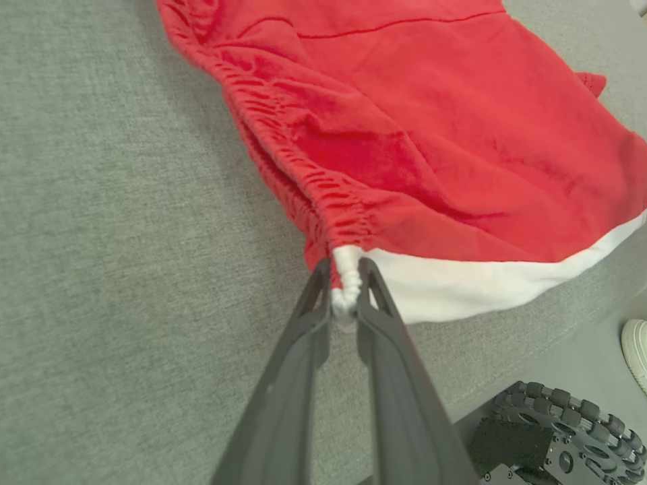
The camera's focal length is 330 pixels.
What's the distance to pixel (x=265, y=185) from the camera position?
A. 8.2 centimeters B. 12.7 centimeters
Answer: B
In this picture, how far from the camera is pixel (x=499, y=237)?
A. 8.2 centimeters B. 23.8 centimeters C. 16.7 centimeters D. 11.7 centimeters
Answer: C
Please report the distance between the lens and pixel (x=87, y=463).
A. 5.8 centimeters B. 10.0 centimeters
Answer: B
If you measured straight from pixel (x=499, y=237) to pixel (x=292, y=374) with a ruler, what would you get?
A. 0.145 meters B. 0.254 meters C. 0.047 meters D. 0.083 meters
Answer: A
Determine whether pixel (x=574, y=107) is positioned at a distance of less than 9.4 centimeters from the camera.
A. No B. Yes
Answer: A
